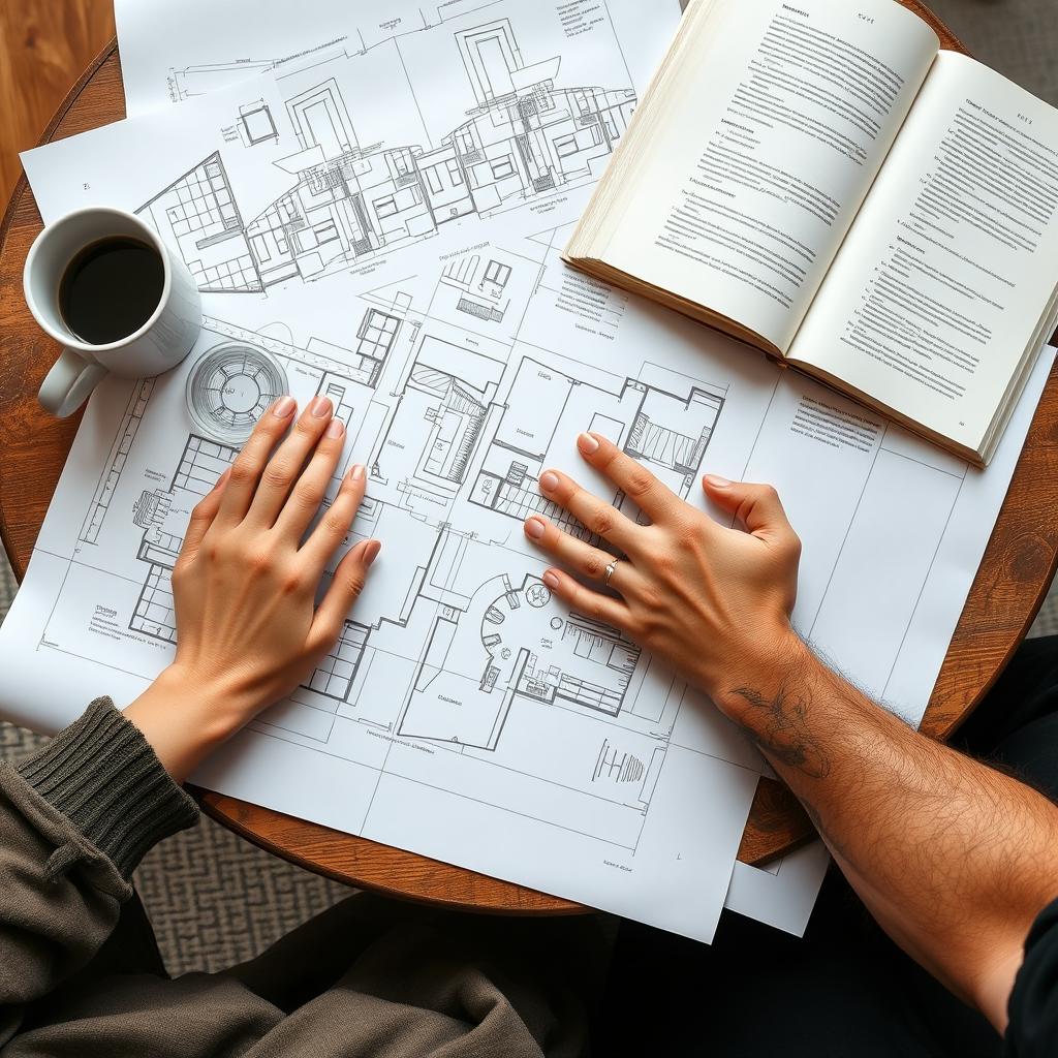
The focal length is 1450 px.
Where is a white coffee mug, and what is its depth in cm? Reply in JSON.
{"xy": [130, 348], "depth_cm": 79.4}
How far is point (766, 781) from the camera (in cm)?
84.7
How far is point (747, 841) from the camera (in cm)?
84.1
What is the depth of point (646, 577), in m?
0.84
